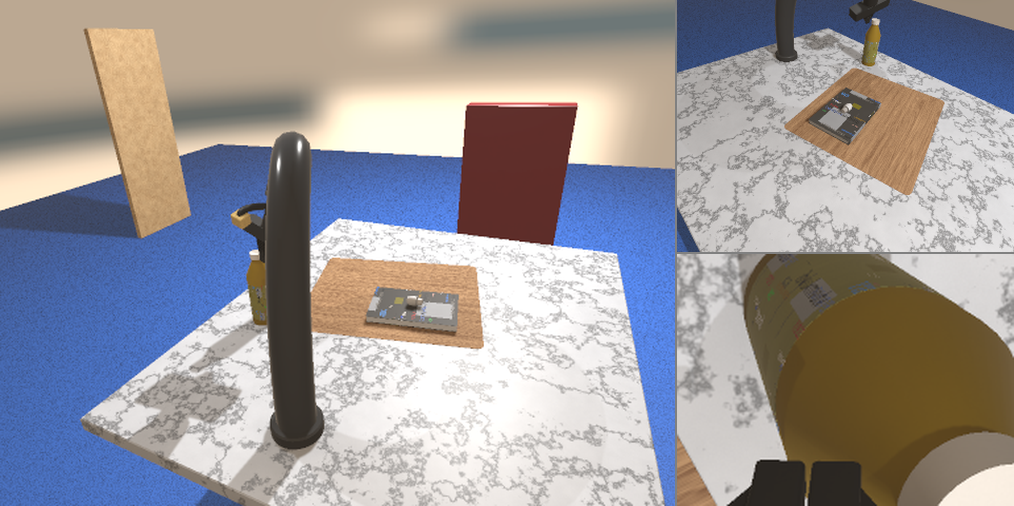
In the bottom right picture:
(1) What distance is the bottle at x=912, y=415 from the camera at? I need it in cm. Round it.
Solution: 14 cm
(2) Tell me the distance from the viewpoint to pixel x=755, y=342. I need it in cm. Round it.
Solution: 23 cm
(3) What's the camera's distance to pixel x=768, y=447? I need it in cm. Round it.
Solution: 30 cm
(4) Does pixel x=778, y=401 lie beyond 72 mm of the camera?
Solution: yes
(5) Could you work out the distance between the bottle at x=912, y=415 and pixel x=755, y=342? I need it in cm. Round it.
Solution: 10 cm
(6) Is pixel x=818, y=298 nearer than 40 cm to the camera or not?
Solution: yes
